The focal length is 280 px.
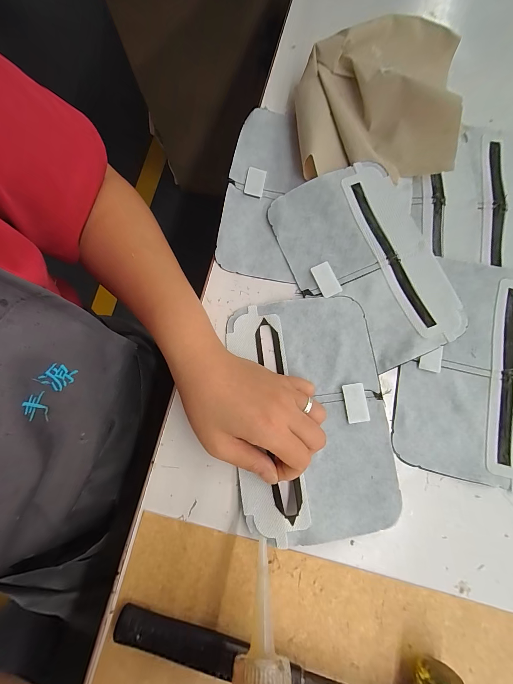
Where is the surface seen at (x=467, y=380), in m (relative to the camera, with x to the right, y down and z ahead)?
(0.188, 0.035, 0.252)

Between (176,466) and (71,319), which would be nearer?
(71,319)

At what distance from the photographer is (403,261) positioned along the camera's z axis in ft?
0.897

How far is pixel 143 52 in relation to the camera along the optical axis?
0.694 meters

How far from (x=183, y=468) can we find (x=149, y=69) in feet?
3.101

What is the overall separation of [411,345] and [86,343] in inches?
10.20

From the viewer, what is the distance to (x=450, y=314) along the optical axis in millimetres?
260

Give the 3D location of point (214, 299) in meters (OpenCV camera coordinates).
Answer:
(-0.040, -0.040, 0.269)

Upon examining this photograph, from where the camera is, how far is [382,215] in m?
0.284

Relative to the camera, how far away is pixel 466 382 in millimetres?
252

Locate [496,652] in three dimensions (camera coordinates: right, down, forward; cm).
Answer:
(17.7, 22.9, 20.9)

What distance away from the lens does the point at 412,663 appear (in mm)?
207

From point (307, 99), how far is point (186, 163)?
31.29 inches

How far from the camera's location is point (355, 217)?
11.01 inches

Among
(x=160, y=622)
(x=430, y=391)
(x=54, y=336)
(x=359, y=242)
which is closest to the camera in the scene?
(x=54, y=336)

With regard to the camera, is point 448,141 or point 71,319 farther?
point 448,141

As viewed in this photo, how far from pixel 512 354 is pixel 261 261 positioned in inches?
9.63

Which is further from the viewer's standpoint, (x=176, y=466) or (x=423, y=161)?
(x=423, y=161)

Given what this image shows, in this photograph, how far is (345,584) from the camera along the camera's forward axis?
21.9cm

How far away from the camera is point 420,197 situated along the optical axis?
0.937 feet

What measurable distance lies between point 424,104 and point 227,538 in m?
0.444

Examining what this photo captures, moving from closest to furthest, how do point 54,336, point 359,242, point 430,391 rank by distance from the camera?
point 54,336
point 430,391
point 359,242

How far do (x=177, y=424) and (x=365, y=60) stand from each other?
0.410 m
